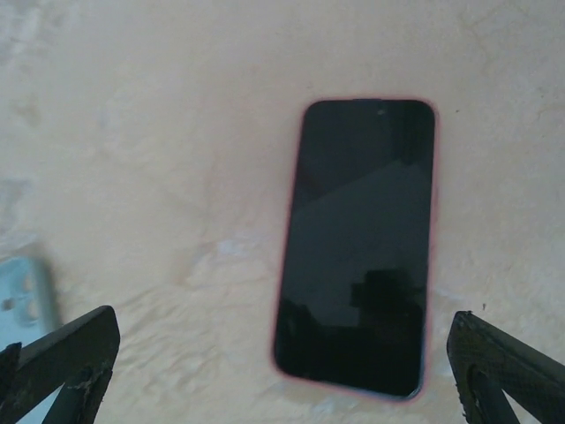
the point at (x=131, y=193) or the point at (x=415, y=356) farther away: the point at (x=131, y=193)
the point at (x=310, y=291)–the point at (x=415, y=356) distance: 5.6 centimeters
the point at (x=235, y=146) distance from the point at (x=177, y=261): 7.7 centimeters
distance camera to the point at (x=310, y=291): 17.3 centimeters
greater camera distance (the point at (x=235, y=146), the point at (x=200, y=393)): the point at (x=235, y=146)
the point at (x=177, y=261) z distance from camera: 20.4 centimeters
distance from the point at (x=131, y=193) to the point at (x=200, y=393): 12.6 centimeters
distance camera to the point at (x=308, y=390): 17.2 centimeters
